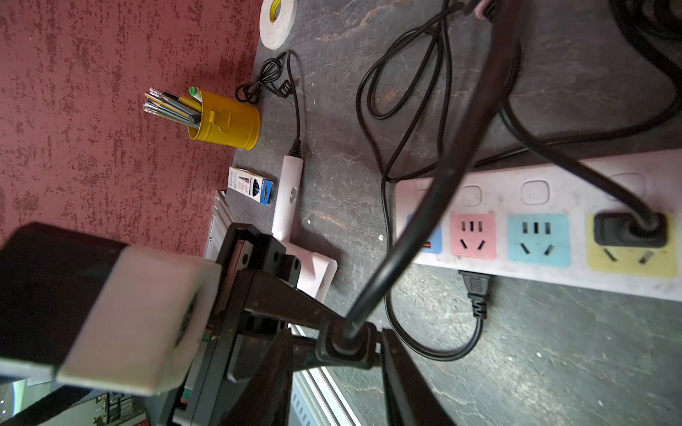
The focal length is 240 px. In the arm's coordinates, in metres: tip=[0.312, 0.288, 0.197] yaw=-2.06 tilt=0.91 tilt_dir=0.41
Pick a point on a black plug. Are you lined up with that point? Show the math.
Black plug: pixel (477, 281)
Where the gripper would land if lowered vertically: (468, 280)
Gap right in the picture ~ 0.006 m
Gap up in the picture ~ -0.001 m
Picture right, in the arm's axes = (cos(yaw), sin(yaw)) = (cos(-2.06), sin(-2.06)) = (-0.470, -0.883)
Picture up, in the arm's axes = (-sin(yaw), cos(yaw)) = (0.883, -0.470)
Move = gap right * picture right + gap up * picture up = 0.006 * (-0.470, -0.883) + (-0.001) * (0.883, -0.470) = (-0.004, -0.005) m
Goal = tip + move = (0.312, 0.288) + (-0.004, -0.005) = (0.308, 0.283) m
Length of the move = sqrt((-0.004)**2 + (-0.005)**2) = 0.006 m
Lined up (within 0.02 m)? 0.006 < 0.02, so yes
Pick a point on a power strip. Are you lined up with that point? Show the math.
Power strip: pixel (517, 222)
Where the gripper would land if lowered vertically: (468, 280)
Gap right in the picture ~ 0.036 m
Gap up in the picture ~ 0.047 m
Picture right, in the arm's axes = (cos(yaw), sin(yaw)) = (cos(-2.06), sin(-2.06)) = (-0.470, -0.883)
Picture up, in the arm's axes = (-sin(yaw), cos(yaw)) = (0.883, -0.470)
Move = gap right * picture right + gap up * picture up = 0.036 * (-0.470, -0.883) + 0.047 * (0.883, -0.470) = (0.025, -0.054) m
Goal = tip + move = (0.312, 0.288) + (0.025, -0.054) = (0.337, 0.234) m
Length of the move = sqrt(0.025**2 + (-0.054)**2) = 0.060 m
Lined up (within 0.02 m)? 0.060 >= 0.02, so no
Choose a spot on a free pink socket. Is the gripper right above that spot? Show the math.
Free pink socket: pixel (472, 228)
Where the gripper would land if lowered vertically: (468, 280)
Gap right in the picture ~ 0.006 m
Gap up in the picture ~ 0.042 m
Picture right, in the arm's axes = (cos(yaw), sin(yaw)) = (cos(-2.06), sin(-2.06)) = (-0.470, -0.883)
Picture up, in the arm's axes = (-sin(yaw), cos(yaw)) = (0.883, -0.470)
Move = gap right * picture right + gap up * picture up = 0.006 * (-0.470, -0.883) + 0.042 * (0.883, -0.470) = (0.034, -0.025) m
Goal = tip + move = (0.312, 0.288) + (0.034, -0.025) = (0.346, 0.263) m
Length of the move = sqrt(0.034**2 + (-0.025)**2) = 0.042 m
Lined up (within 0.02 m)? 0.042 >= 0.02, so no
